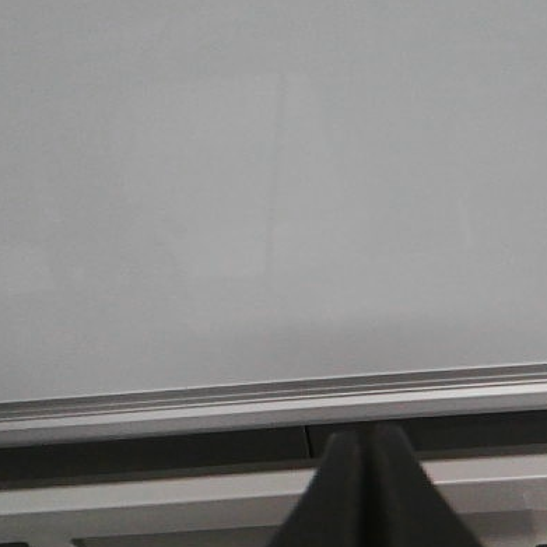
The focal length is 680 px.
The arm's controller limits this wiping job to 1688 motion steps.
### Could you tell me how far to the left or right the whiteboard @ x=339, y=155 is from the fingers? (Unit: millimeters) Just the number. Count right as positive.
-10

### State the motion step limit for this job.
The limit is 1688 motion steps.

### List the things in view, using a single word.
Whiteboard

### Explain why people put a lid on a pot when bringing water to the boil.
A lid traps heat and steam, so the water boils sooner.

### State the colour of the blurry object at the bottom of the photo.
The blurry object at the bottom is dark grey to black.

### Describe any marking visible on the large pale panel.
There is a faint vertical streak running down the middle part of the panel.

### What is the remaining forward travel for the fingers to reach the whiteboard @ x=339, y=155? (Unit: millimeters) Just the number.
130

